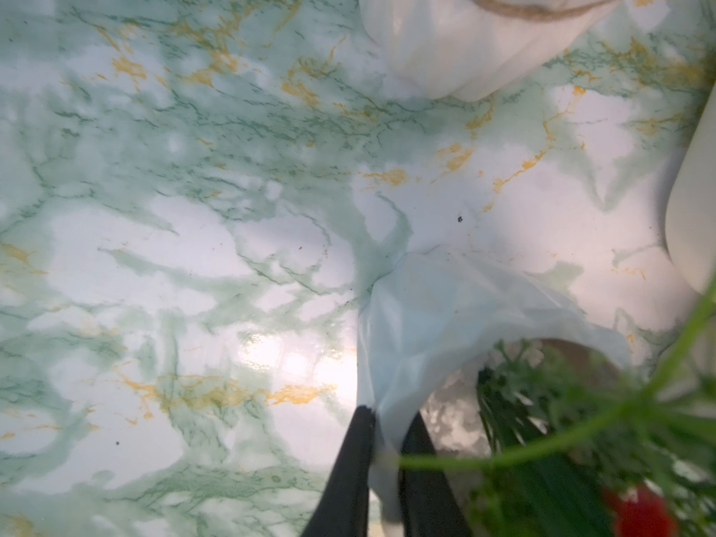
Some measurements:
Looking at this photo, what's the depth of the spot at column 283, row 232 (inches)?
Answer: Approx. 5.8 inches.
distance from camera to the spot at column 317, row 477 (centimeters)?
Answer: Approx. 17.9 centimeters.
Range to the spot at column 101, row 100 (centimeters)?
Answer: Approx. 13.4 centimeters.
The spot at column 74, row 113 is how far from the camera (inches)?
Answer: Approx. 5.3 inches.
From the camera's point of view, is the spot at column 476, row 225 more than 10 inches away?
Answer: Nope.
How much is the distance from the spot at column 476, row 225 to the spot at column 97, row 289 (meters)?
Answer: Approx. 0.186 meters.
